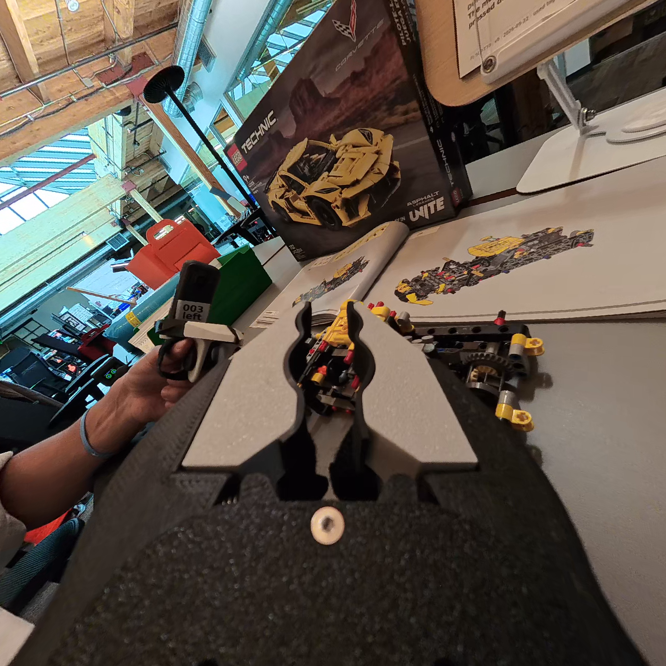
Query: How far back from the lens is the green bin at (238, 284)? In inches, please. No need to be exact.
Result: 24 inches
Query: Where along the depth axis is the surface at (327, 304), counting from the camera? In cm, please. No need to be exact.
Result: 37 centimeters
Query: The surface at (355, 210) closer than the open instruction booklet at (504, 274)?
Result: No
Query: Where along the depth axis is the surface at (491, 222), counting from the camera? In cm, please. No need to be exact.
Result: 32 centimeters
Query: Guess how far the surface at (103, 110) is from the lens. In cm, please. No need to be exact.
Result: 410 centimeters
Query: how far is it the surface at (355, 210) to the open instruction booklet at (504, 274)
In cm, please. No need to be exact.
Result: 29 centimeters
